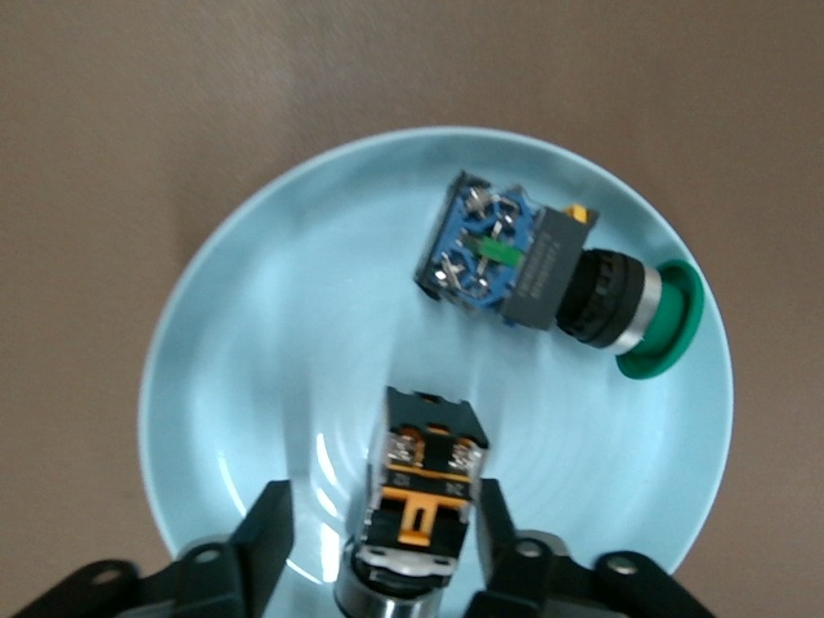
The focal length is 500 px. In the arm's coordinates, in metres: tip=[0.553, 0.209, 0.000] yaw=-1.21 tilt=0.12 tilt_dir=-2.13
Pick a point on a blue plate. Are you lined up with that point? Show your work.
Blue plate: at (296, 314)
Going straight down, the gripper lands at: (384, 503)
Error right in the picture ≈ -0.026 m
Error up in the picture ≈ 0.062 m
Picture right, in the arm's axes = (cos(yaw), sin(yaw)) = (cos(-1.21), sin(-1.21)) = (0.353, -0.936)
Picture up, in the arm's axes = (-sin(yaw), cos(yaw)) = (0.936, 0.353)
Move = error right × picture right + error up × picture up = -0.026 × (0.353, -0.936) + 0.062 × (0.936, 0.353) = (0.049, 0.046) m
Goal = tip + move = (0.553, 0.209) + (0.049, 0.046) = (0.602, 0.255) m
Length of the move = √(0.049² + 0.046²) = 0.067 m
Lined up (within 0.02 m)? 0.067 ≥ 0.02, so no
